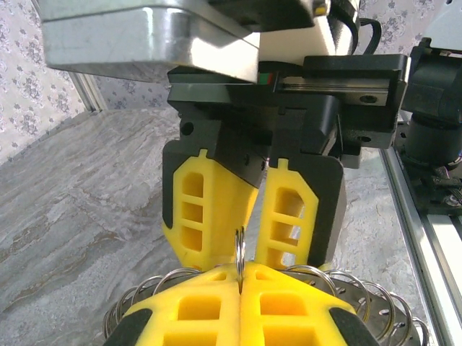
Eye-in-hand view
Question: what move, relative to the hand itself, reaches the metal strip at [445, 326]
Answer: right 167 mm, down 137 mm, forward 84 mm

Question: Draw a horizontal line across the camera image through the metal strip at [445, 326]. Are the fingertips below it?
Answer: no

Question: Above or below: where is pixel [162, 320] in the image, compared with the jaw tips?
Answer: below

